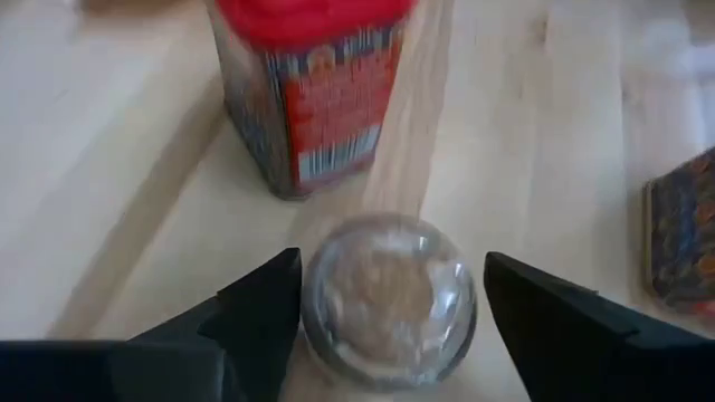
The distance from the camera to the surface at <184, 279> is 127 mm.
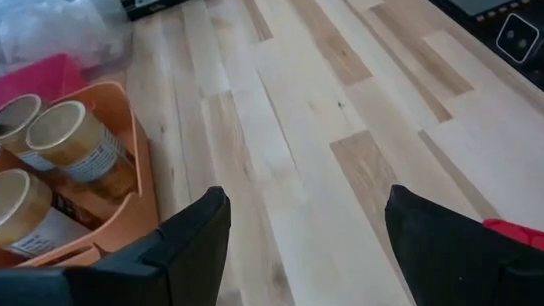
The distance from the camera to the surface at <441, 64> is 394 mm.
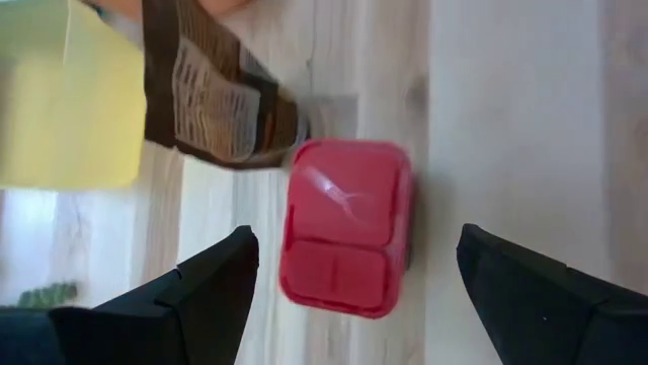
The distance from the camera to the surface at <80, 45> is 205 mm.
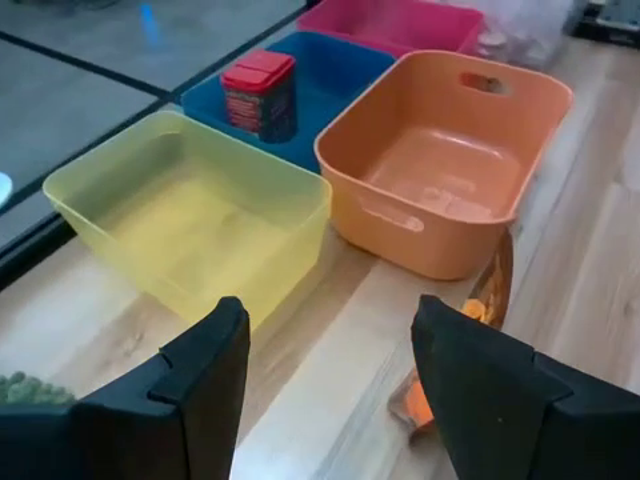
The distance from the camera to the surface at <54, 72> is 2288 mm.
